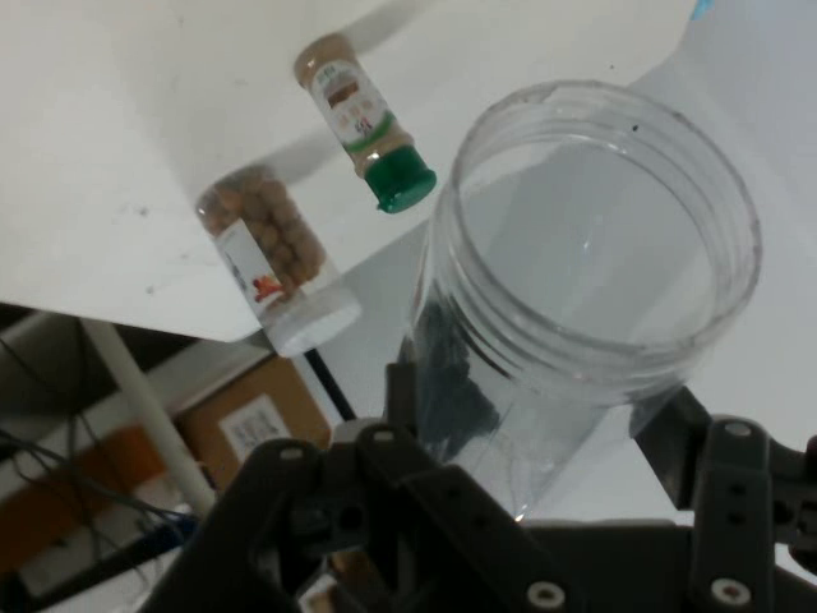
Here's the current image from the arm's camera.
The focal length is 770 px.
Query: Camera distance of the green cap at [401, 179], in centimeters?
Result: Its depth is about 41.8 centimeters.
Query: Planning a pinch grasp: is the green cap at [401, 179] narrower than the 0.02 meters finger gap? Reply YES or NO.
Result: NO
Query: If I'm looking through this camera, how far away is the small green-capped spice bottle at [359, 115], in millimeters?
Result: The camera is 425 millimeters from the small green-capped spice bottle at [359, 115].
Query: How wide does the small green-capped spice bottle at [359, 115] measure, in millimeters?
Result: About 33 millimeters.
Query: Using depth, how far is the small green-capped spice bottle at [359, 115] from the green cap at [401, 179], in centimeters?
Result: Estimated: 4.4 centimeters.
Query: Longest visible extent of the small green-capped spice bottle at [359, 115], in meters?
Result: Approximately 0.105 meters.
